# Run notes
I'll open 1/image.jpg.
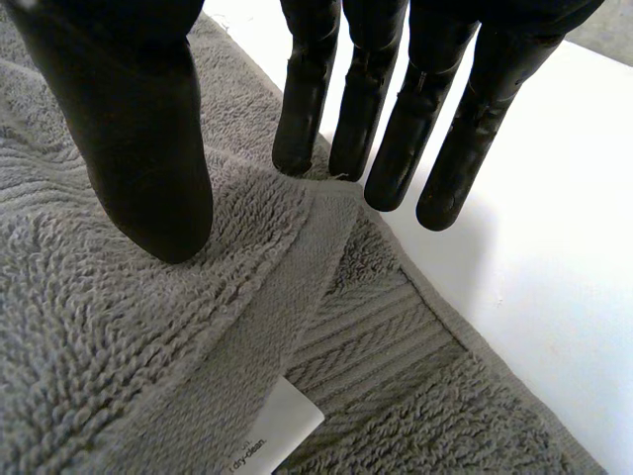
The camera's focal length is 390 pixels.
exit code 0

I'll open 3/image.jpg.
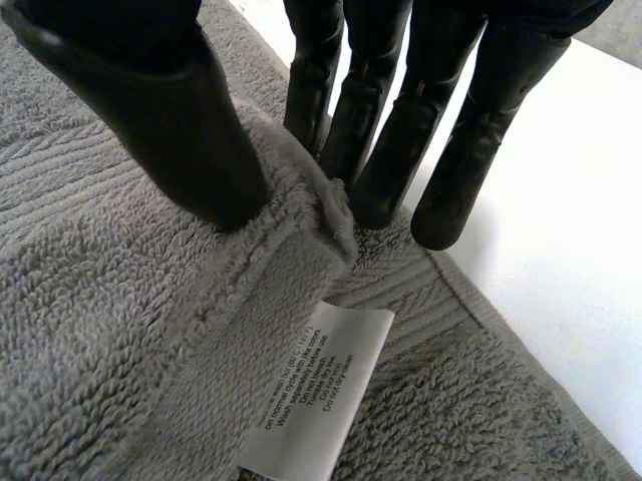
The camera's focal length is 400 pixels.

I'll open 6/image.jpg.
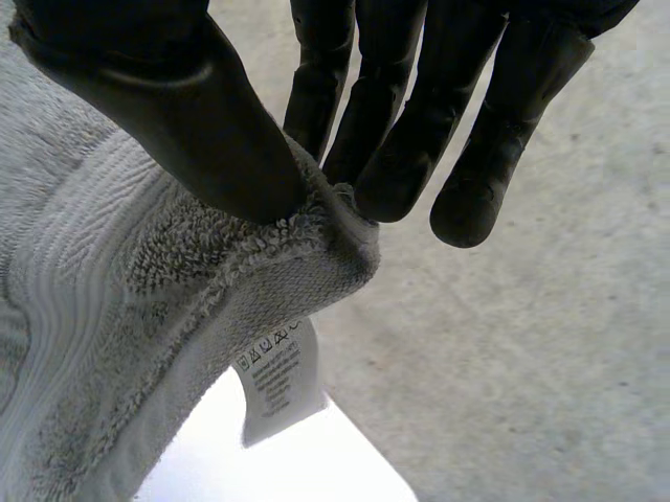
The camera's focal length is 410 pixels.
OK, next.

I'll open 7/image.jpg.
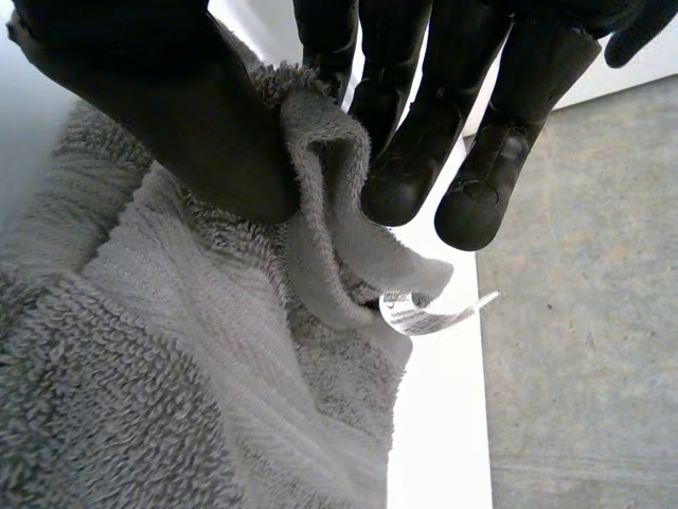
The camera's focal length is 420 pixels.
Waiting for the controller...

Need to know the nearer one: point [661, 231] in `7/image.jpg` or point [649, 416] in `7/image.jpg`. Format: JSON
{"result": "point [649, 416] in `7/image.jpg`"}

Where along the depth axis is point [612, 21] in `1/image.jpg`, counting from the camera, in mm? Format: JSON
{"result_mm": 432}

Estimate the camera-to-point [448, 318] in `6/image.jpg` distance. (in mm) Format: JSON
{"result_mm": 691}

